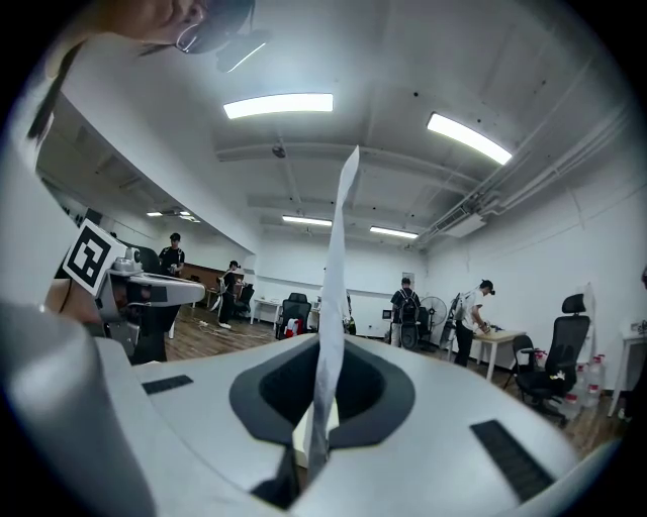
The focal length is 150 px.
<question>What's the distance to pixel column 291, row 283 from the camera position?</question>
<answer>4.86 m, roughly.</answer>
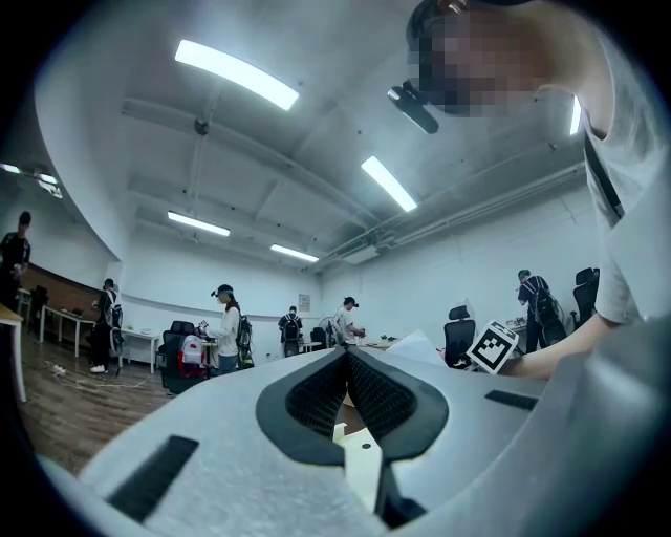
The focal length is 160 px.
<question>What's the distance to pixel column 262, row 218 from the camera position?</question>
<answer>3.38 m, roughly.</answer>
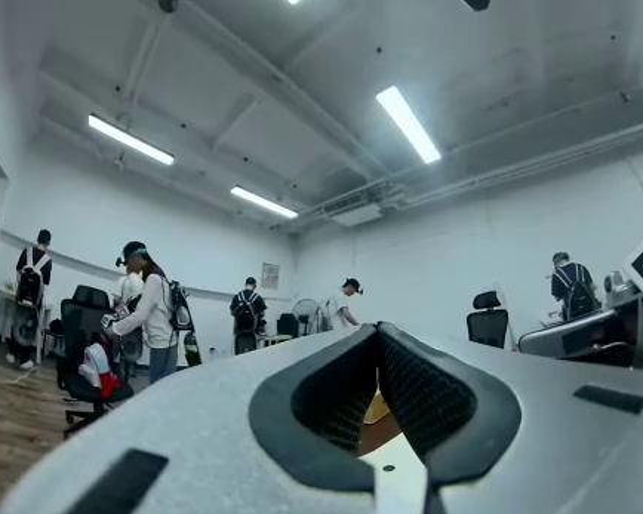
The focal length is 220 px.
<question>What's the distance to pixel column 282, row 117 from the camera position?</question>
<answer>2.73 m, roughly.</answer>
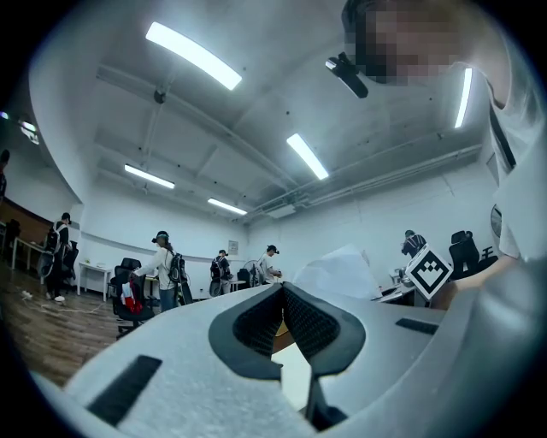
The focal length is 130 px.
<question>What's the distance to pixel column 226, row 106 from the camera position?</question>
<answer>1.81 m, roughly.</answer>
